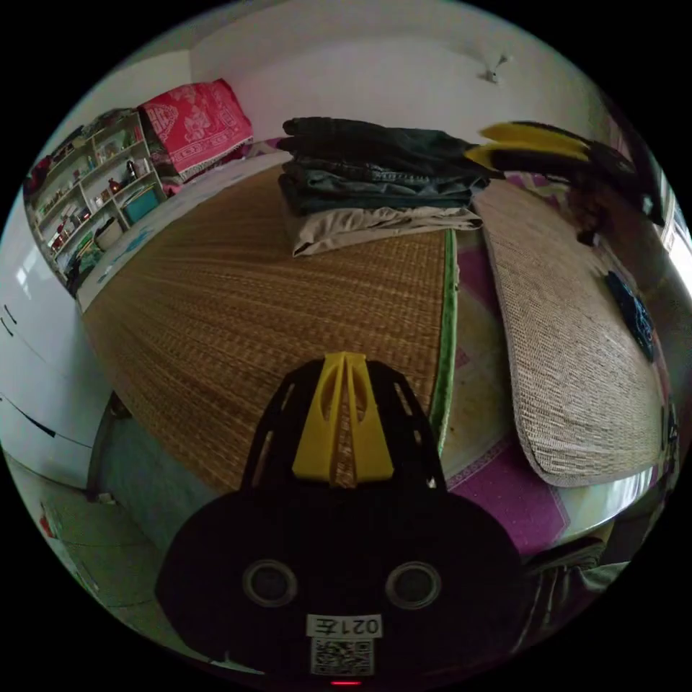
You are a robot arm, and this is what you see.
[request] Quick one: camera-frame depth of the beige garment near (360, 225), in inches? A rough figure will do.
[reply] 12in
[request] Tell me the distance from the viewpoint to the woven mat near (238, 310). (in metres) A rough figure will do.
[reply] 0.26m
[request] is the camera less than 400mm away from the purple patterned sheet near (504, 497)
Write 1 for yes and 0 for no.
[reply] 1
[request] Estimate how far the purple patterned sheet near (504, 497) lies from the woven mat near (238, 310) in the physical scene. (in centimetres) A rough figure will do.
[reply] 42cm
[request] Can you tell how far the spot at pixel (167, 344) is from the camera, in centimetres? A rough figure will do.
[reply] 24cm
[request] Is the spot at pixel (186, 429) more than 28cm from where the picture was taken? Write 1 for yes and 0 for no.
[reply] 0
